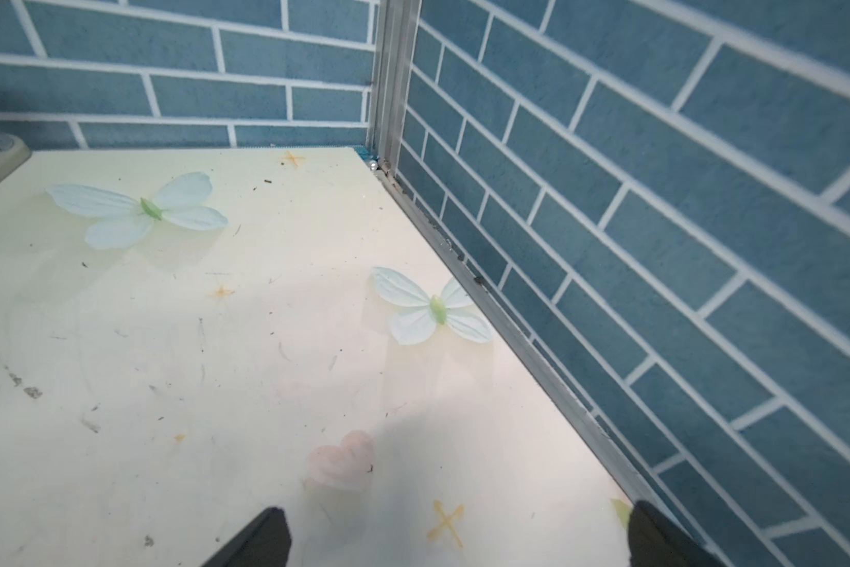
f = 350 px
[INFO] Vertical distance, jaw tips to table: 111 millimeters.
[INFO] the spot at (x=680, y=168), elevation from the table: 155 millimeters.
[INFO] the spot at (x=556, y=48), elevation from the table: 175 millimeters.
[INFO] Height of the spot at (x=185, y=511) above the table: 0 millimeters.
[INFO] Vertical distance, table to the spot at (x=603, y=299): 50 millimeters.
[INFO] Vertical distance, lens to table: 210 millimeters.
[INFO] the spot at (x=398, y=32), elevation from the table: 128 millimeters.
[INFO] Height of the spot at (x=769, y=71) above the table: 211 millimeters.
